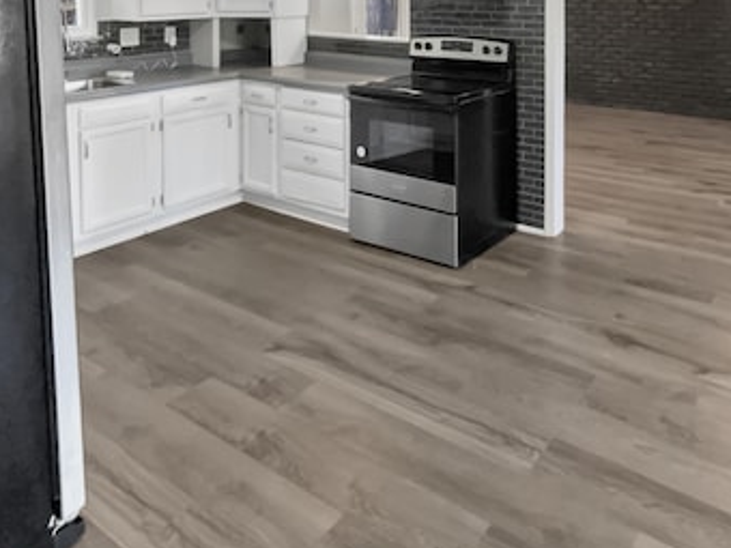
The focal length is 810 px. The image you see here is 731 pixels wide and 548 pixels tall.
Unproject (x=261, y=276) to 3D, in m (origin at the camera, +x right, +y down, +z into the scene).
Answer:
(-0.52, 0.00, 4.34)

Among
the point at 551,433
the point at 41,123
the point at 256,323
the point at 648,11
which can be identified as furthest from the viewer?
the point at 648,11

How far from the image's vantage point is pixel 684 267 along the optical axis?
421cm

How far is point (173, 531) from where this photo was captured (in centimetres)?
237

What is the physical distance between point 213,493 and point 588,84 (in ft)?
27.6

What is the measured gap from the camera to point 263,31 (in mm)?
5938

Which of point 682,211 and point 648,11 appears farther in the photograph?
point 648,11

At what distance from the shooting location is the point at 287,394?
310 cm

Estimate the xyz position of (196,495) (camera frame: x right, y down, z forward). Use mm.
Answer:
(-474, 635, 2530)

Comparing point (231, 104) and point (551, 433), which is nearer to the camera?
point (551, 433)

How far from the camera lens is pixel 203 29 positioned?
5655 mm

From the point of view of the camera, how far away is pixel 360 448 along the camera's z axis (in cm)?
272

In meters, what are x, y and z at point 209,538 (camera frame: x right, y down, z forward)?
(-0.40, 0.70, 2.33)

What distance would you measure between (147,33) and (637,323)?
374 cm

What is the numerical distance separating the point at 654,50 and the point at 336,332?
7.02 m

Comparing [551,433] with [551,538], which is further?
[551,433]

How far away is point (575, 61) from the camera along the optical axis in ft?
32.0

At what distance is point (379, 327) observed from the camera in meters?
3.66

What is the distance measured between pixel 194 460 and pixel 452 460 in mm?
807

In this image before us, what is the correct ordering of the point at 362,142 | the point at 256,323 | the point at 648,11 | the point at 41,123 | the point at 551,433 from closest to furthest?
1. the point at 41,123
2. the point at 551,433
3. the point at 256,323
4. the point at 362,142
5. the point at 648,11

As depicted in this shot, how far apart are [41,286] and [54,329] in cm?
12

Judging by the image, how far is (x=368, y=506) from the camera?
2.42 meters

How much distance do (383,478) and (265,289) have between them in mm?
1796
